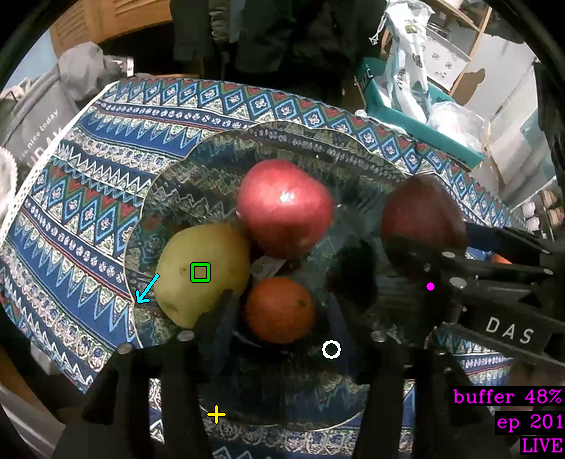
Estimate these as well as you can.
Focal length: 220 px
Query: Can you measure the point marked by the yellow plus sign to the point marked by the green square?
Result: 8.7 cm
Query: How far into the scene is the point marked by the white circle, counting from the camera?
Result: 16.2 cm
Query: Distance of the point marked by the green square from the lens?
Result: 11.5 cm
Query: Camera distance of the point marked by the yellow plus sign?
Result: 9.1 cm
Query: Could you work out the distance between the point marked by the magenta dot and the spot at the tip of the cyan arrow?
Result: 16.8 cm
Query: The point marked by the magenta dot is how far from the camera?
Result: 8.2 cm
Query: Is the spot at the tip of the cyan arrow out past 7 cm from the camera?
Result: Yes
